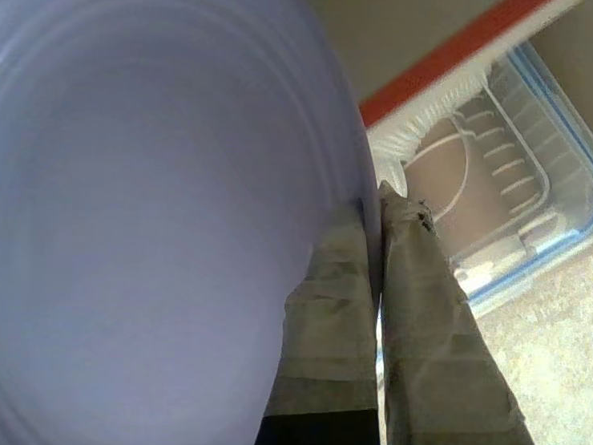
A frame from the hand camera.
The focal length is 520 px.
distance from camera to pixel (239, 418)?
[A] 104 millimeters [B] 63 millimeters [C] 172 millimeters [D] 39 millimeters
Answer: [C] 172 millimeters
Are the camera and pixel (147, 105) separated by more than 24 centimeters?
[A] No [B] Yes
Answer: [A] No
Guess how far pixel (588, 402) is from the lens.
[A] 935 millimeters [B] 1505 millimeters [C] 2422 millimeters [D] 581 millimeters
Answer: [D] 581 millimeters
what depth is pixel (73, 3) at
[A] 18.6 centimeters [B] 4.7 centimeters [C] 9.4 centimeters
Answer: [A] 18.6 centimeters
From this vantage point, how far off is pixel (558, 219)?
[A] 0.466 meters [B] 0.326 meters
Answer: [B] 0.326 meters
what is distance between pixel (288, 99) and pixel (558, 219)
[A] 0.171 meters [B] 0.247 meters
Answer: [B] 0.247 meters
